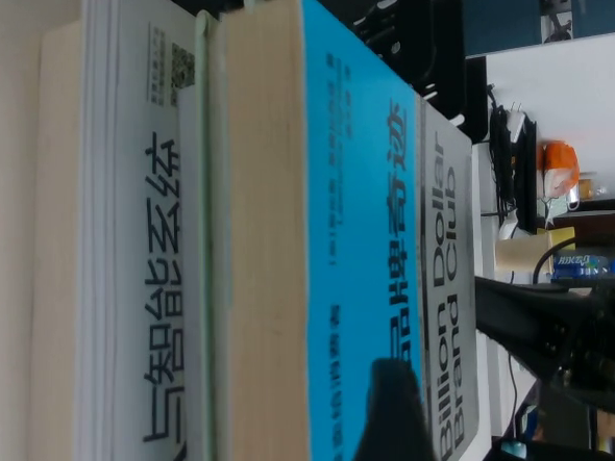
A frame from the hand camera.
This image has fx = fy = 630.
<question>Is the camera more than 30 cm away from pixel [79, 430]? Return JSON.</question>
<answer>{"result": false}</answer>
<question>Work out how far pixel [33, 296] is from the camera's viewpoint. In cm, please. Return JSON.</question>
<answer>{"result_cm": 21.3}</answer>
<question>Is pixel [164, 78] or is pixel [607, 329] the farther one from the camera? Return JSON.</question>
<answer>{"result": "pixel [607, 329]"}</answer>
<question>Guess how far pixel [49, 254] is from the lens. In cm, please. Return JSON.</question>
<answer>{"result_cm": 21.0}</answer>
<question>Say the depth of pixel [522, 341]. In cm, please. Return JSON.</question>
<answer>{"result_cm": 37.1}</answer>
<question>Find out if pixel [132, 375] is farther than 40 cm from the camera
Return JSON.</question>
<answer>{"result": false}</answer>
